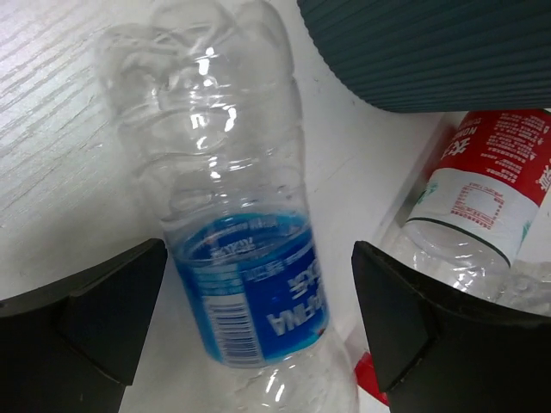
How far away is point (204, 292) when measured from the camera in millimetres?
124

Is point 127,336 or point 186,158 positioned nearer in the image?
point 127,336

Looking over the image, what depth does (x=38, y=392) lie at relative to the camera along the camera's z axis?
7.2 cm

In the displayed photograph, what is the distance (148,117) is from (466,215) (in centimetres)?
16.9

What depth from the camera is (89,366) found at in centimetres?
8.9

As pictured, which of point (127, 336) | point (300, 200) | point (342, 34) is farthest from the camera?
point (300, 200)

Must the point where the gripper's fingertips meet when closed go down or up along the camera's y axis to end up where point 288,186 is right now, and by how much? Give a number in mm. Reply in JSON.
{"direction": "up", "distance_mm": 29}

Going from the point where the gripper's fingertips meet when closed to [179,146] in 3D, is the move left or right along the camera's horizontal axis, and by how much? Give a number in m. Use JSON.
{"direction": "left", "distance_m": 0.033}

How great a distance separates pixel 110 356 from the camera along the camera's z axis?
3.95 inches

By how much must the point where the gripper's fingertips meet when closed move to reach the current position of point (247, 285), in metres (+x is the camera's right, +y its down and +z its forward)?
(-0.002, 0.010, -0.031)

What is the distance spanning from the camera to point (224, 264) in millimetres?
118

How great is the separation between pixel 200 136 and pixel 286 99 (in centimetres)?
5.2

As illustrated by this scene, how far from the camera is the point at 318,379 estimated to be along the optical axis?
0.697 feet

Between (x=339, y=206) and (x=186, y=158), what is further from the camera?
(x=339, y=206)

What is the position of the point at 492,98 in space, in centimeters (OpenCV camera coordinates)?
(9.7, -4.8, 14.5)

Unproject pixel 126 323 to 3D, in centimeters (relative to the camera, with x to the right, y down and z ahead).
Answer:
(-4.7, 3.8, 11.2)

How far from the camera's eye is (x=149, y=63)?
0.456 ft

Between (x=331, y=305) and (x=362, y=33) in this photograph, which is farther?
(x=331, y=305)

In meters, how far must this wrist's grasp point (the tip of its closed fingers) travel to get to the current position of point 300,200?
0.047

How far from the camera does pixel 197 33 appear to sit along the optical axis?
0.146 metres

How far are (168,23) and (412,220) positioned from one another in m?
0.169

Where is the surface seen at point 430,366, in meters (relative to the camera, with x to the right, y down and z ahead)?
(0.037, 0.036, 0.077)

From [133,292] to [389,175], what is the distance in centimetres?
16.8

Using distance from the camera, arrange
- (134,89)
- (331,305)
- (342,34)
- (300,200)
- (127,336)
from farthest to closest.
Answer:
1. (331,305)
2. (300,200)
3. (342,34)
4. (134,89)
5. (127,336)

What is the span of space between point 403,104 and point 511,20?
0.264 feet

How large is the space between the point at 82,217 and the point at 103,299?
55 millimetres

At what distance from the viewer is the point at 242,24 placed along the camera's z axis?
0.512 feet
